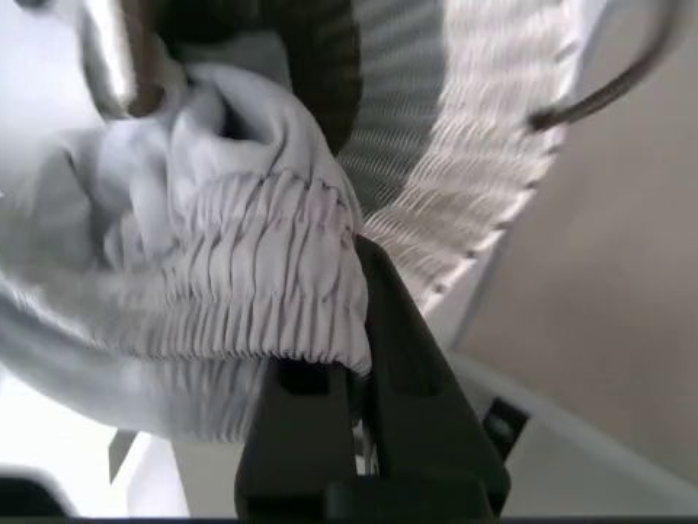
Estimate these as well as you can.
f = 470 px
Work out whether the point at (537,210) or the point at (588,367) is the more distant one.
Answer: point at (537,210)
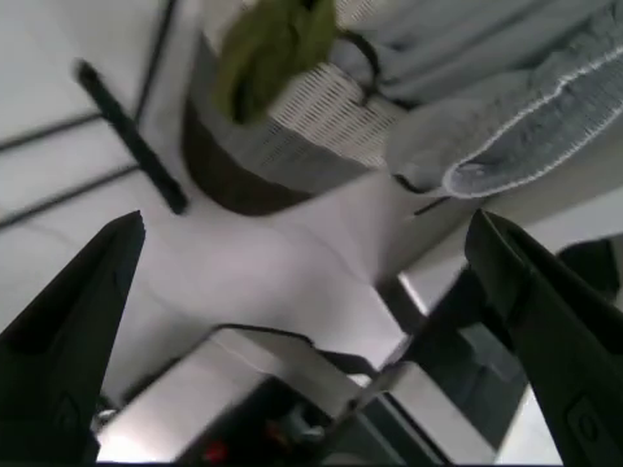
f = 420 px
Work out whether the point at (231,165) or the point at (301,353) is the more distant one.
Answer: point at (231,165)
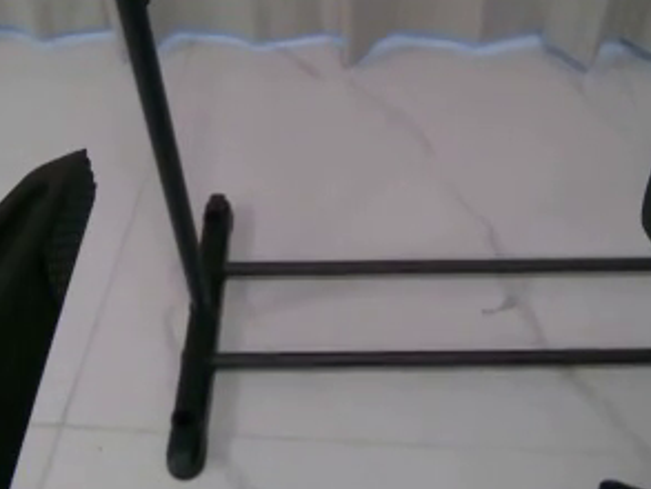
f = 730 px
Work out whether the point at (47,67) or the point at (407,476) is the more distant one.
Answer: point at (47,67)
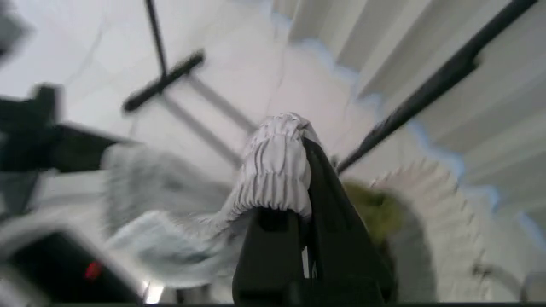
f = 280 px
Work out whether the point at (258,19) or the point at (128,64) is the more distant one.
Answer: point at (258,19)
